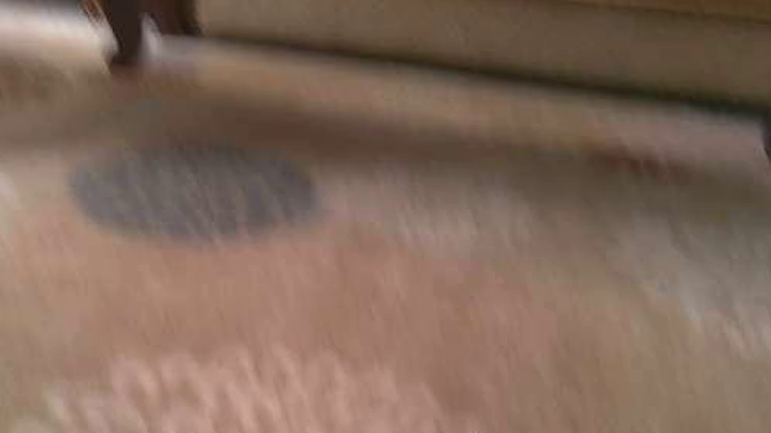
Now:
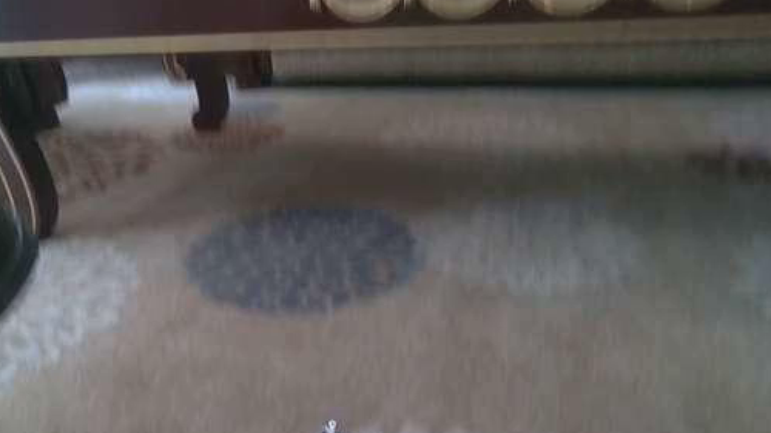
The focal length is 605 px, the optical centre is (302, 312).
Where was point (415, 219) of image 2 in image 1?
[316, 167]
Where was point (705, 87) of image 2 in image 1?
[607, 91]
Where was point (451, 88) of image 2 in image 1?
[373, 61]
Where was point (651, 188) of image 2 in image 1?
[548, 167]
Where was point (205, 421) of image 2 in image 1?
[62, 332]
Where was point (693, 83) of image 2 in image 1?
[596, 87]
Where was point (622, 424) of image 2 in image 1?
[492, 364]
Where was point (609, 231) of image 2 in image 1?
[504, 199]
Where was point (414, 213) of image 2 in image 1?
[318, 163]
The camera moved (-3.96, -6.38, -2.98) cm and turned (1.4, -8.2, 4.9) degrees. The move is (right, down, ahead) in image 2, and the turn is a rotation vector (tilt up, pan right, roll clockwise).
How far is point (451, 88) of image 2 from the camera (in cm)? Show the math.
In image 1: (373, 61)
Lens distortion: small
With the camera's turn undone = (373, 61) rotated by (-1.4, 8.2, -4.9) degrees = (440, 63)
Parallax in y = 63 - 88 = -25 px
Pixels from centre = 63 - 312 = -249 px
Depth = (focal length × move down - pixels from centre × move ahead) / parallax = (605 × (-6.38) - (-249) × (-2.98)) / (-25) = (-3859.9 - 742.02) / (-25) = -4601.92 / (-25) = 184.1 cm
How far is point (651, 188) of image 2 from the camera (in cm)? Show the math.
In image 1: (548, 167)
Lens distortion: small
With the camera's turn undone = (548, 167) rotated by (-1.4, 8.2, -4.9) degrees = (640, 147)
Parallax in y = 147 - 188 = -41 px
Pixels from centre = 147 - 312 = -165 px
Depth = (focal length × move down - pixels from centre × move ahead) / parallax = (605 × (-6.38) - (-165) × (-2.98)) / (-41) = (-3859.9 - 491.7) / (-41) = -4351.6 / (-41) = 106.1 cm
